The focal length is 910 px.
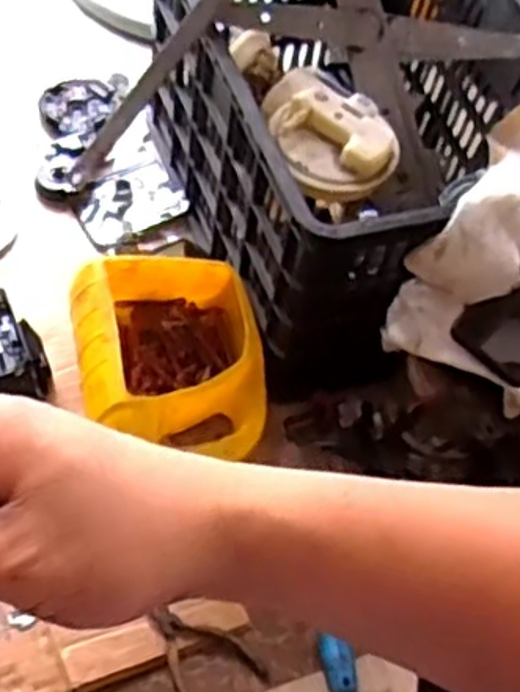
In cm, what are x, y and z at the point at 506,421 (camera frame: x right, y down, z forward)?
(22.4, 6.9, 85.4)

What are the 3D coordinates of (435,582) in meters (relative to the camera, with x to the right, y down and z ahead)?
(0.055, 0.074, 0.290)

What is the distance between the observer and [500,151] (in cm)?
88.3

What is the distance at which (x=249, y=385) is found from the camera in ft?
2.988

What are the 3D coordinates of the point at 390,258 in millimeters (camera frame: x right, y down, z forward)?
(116, -79, 829)

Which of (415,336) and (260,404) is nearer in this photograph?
(415,336)

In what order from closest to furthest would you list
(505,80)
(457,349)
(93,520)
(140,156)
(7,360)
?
(93,520) < (457,349) < (7,360) < (505,80) < (140,156)

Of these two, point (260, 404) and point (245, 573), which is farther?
point (260, 404)

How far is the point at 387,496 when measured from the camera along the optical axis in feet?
0.990

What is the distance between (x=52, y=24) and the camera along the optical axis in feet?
4.304

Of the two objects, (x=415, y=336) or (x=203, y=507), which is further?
(x=415, y=336)

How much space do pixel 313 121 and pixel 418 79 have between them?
375mm

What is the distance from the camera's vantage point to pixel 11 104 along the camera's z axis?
46.71 inches

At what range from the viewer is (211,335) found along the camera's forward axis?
98.0 centimetres

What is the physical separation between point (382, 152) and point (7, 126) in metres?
0.552

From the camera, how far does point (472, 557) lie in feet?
0.952

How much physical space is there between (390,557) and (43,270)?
798 millimetres

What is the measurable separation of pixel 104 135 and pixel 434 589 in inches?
27.89

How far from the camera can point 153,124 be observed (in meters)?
1.179

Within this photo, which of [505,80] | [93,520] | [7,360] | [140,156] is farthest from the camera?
[140,156]

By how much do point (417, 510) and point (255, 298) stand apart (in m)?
0.675

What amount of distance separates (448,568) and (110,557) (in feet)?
0.343

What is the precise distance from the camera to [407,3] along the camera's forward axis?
3.690ft
